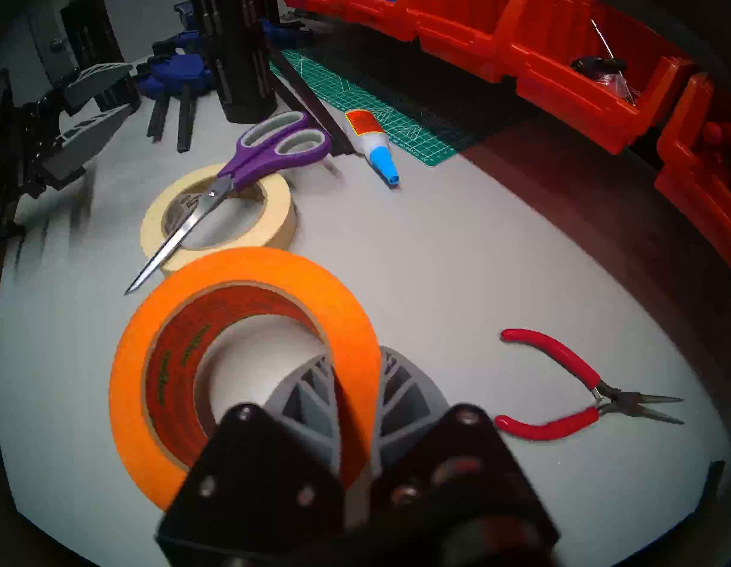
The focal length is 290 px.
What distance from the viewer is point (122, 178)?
0.27m

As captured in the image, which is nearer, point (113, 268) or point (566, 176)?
point (113, 268)

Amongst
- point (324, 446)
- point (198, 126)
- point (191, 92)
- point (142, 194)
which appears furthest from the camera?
point (191, 92)

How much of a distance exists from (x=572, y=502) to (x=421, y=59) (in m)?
0.56

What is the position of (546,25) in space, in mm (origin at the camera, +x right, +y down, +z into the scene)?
(122, -170, 151)

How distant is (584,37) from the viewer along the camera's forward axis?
0.551ft

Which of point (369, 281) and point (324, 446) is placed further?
point (369, 281)

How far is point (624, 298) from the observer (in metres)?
0.19

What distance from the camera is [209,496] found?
4.7cm

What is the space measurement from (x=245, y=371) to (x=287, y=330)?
35 mm

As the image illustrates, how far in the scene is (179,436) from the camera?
11.0 cm

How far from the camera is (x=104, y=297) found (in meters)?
0.19

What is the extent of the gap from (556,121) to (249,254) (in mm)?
402

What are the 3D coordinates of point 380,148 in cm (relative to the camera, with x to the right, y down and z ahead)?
(1.4, -11.9, 25.1)

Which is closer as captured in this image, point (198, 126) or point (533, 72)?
point (533, 72)

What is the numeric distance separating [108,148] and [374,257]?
0.38m

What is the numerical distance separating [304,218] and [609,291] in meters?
0.24

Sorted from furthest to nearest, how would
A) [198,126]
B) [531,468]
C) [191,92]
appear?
1. [191,92]
2. [198,126]
3. [531,468]

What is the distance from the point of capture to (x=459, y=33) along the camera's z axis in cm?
17.9

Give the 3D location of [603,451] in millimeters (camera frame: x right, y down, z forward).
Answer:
(136, 96, 139)

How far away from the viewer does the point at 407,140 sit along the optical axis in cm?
29.1

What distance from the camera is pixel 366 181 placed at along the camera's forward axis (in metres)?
0.26

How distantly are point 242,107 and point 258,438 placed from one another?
0.34 m
